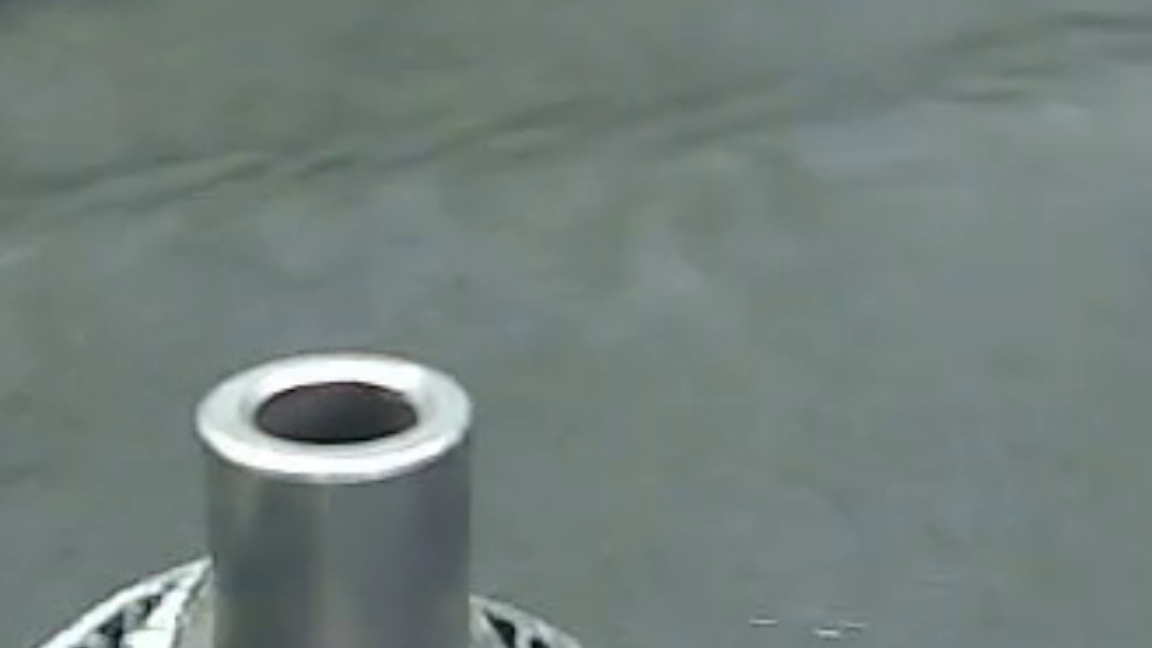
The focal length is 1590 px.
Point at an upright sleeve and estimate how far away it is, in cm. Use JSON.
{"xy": [334, 492], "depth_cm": 11.5}
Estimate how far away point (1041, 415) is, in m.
0.307
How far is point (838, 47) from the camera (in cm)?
33.7
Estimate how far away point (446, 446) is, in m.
0.120
